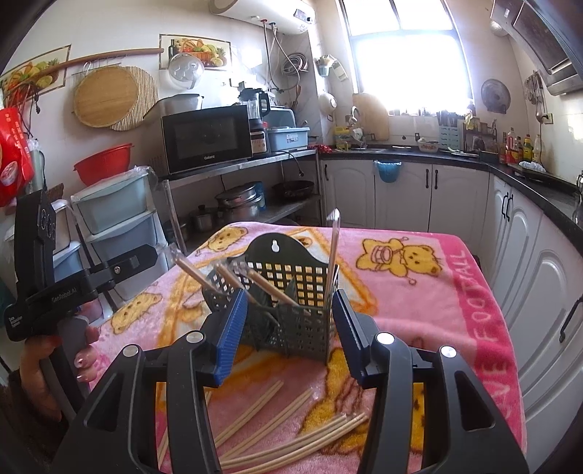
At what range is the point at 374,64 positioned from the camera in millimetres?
1530

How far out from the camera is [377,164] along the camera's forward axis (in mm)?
1303

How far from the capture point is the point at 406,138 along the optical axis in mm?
1623

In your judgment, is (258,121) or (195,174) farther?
(258,121)

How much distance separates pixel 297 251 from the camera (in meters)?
0.299

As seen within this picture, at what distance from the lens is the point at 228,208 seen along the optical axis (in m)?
1.133

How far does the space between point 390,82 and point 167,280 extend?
224.7cm

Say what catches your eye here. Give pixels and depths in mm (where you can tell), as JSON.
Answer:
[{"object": "dark green mesh utensil basket", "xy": [291, 310]}, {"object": "microwave", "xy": [207, 142], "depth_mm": 848}]

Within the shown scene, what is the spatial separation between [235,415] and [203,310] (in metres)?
0.236

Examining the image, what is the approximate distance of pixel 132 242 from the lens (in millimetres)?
736

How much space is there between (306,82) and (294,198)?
3.597 feet

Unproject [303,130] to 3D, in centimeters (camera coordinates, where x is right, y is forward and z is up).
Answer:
(9.9, 147.1, 78.6)

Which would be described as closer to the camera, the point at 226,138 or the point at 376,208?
the point at 226,138

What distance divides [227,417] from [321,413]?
0.116 meters

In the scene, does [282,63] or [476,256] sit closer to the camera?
[476,256]

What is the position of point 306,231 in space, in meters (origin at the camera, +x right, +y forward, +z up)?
(0.053, 0.712, 0.027)

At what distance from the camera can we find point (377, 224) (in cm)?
156.8

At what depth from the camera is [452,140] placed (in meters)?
1.336
